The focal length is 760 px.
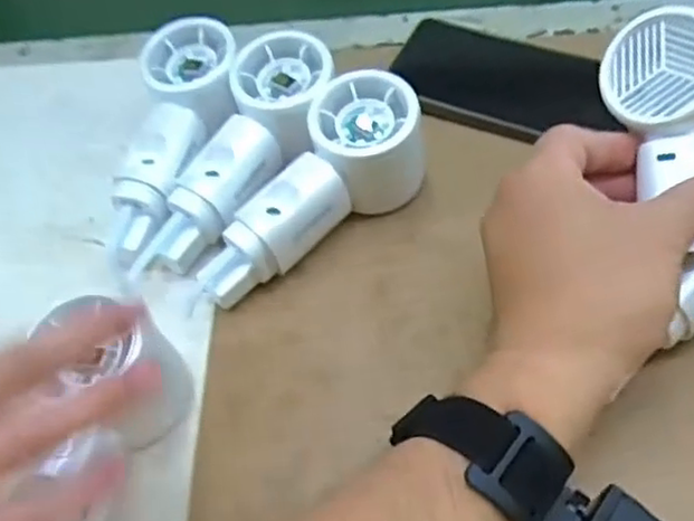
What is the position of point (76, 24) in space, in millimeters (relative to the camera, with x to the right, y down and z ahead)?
(-369, -322, 1035)

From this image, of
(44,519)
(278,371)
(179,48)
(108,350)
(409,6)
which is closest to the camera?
(44,519)

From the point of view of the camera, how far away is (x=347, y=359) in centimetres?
37.6

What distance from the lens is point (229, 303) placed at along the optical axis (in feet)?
1.293

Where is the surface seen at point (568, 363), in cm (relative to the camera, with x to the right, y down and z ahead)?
(8.2, 3.8, 28.1)

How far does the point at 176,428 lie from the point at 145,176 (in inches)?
5.48

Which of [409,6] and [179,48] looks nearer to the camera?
[179,48]

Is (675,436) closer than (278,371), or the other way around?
(675,436)

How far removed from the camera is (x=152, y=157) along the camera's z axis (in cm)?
42.1

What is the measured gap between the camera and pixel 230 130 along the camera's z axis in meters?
0.421

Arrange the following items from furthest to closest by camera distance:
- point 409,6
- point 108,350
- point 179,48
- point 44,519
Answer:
point 409,6
point 179,48
point 108,350
point 44,519

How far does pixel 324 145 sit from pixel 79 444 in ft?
0.607

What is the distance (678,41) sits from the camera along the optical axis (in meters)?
0.343

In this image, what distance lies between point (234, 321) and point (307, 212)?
0.068m

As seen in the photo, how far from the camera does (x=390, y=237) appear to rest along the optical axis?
1.377ft

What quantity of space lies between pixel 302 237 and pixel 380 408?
0.097m

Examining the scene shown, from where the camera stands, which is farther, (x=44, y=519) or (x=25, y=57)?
(x=25, y=57)

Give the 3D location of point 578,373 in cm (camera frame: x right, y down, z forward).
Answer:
(8.6, 4.2, 28.0)

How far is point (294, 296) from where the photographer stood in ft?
1.315

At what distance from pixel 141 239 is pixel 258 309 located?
0.075 meters

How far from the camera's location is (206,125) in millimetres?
441

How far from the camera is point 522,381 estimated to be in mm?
280

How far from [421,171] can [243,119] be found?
4.13 inches
